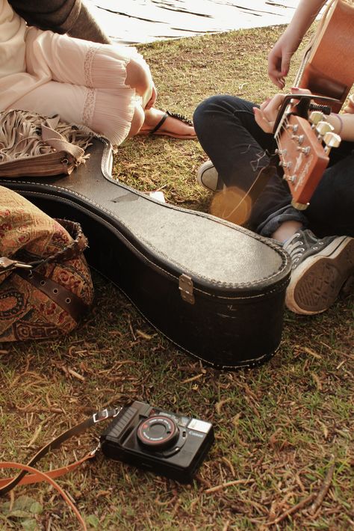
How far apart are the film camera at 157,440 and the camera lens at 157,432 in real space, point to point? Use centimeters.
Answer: 1.6cm
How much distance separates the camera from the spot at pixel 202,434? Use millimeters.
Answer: 1033mm
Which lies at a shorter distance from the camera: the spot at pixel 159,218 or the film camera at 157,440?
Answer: the film camera at 157,440
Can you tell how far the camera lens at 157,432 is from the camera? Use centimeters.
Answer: 102.9cm
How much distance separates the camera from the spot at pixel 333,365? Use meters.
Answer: 1.166m
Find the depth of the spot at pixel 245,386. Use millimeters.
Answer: 1135mm
